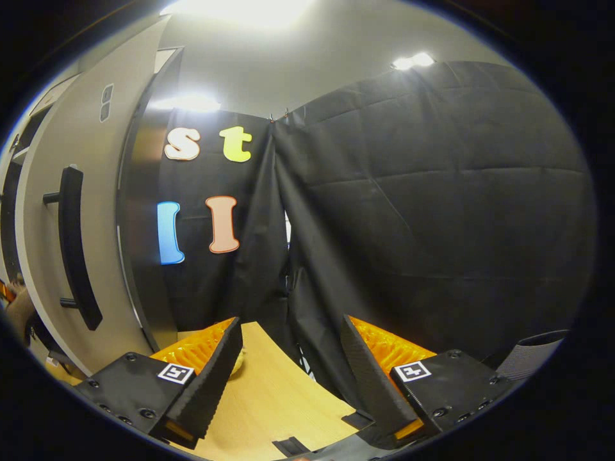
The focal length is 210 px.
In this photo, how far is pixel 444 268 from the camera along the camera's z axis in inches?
20.20

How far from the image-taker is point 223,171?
974 mm

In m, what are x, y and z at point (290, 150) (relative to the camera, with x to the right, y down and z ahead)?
(-0.085, -0.499, 1.037)

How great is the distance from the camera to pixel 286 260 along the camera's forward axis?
109.1 cm

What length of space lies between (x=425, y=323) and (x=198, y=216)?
106.5cm

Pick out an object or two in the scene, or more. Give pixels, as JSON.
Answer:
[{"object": "wooden floor", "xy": [271, 397]}]

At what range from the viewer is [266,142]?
3.820 feet

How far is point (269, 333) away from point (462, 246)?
1.075 m

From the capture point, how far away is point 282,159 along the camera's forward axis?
1095 millimetres

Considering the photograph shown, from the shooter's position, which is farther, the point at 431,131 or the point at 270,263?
the point at 270,263

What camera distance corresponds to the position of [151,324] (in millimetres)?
276

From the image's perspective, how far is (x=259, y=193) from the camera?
110.3 centimetres

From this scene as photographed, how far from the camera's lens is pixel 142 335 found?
0.801ft

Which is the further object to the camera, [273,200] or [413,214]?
[273,200]

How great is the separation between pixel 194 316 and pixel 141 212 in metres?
0.757

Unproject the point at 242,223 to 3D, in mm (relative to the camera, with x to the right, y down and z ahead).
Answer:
(-347, -46, 1053)

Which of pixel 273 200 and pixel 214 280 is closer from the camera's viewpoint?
pixel 214 280

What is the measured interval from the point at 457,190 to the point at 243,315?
118.7cm
